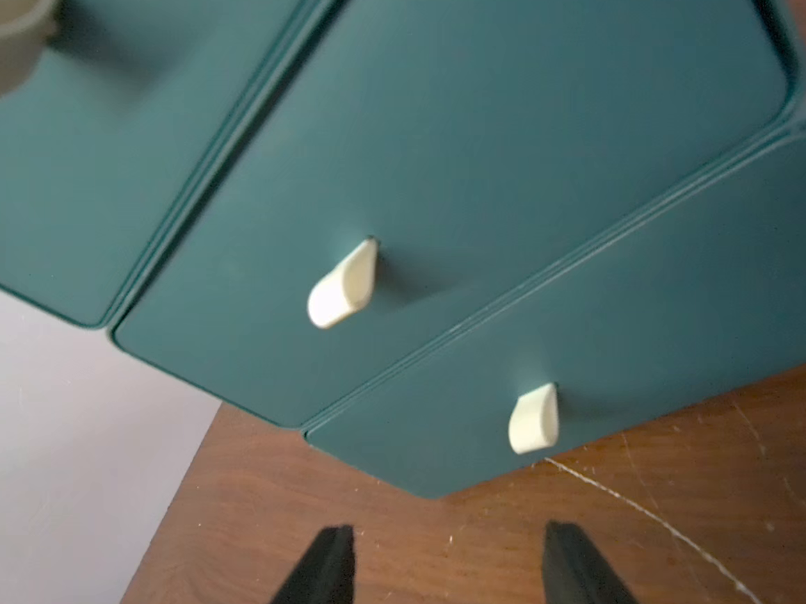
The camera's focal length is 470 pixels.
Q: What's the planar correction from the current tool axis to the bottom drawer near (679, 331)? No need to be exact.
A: 6 cm right, 2 cm up
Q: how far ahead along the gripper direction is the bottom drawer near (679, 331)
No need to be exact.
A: 5 cm
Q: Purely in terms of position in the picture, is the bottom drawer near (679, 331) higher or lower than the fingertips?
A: higher
